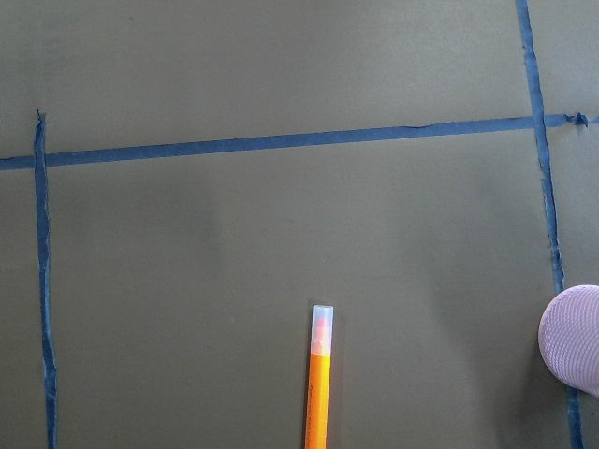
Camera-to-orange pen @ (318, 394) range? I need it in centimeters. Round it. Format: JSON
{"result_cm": 33}
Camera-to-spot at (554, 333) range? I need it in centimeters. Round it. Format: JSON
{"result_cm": 33}
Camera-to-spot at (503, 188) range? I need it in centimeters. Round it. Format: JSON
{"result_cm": 35}
